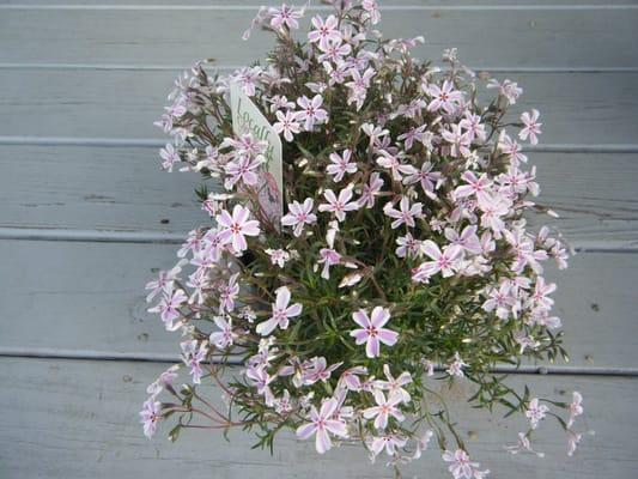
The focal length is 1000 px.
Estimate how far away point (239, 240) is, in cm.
40.3
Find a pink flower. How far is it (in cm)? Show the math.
Pixel: (323, 425)
Endpoints: (315, 444), (336, 400)
Apparent size = sqrt((336 - 315)^2 + (444 - 400)^2) = 49 px
Actual size: about 2.0 cm
Depth = focal length * actual size / apparent size = 1000 * 2.0 / 49 = 40.8 cm
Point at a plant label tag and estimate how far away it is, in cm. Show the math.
Pixel: (272, 153)
Endpoints: (234, 82), (278, 229)
Apparent size = sqrt((278 - 234)^2 + (229 - 82)^2) = 153 px
Actual size: about 6.8 cm
Depth = focal length * actual size / apparent size = 1000 * 6.8 / 153 = 44.4 cm
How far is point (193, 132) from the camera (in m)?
0.494
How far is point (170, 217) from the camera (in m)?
0.584
